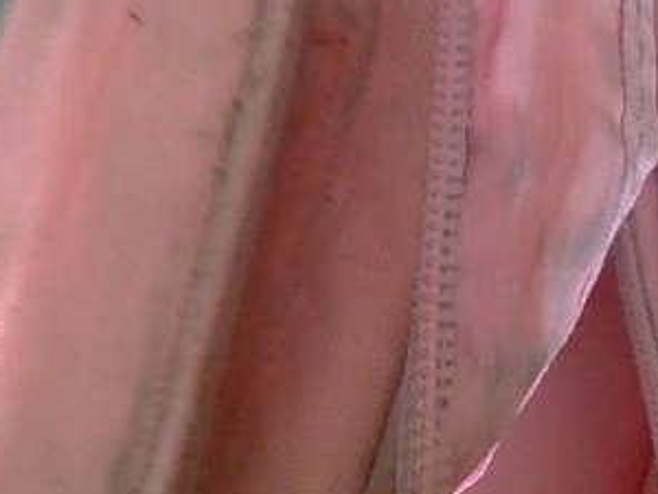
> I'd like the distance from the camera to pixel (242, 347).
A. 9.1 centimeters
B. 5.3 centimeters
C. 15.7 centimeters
C. 15.7 centimeters
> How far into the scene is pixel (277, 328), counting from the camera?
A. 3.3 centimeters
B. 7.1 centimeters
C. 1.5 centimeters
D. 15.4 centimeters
D. 15.4 centimeters
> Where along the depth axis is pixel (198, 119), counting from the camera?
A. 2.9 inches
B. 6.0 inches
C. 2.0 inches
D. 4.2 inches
B. 6.0 inches
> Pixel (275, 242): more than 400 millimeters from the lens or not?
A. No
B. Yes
A. No
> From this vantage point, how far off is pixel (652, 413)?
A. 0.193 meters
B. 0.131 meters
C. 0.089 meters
B. 0.131 meters
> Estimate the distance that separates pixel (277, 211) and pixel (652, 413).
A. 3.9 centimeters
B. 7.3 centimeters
B. 7.3 centimeters
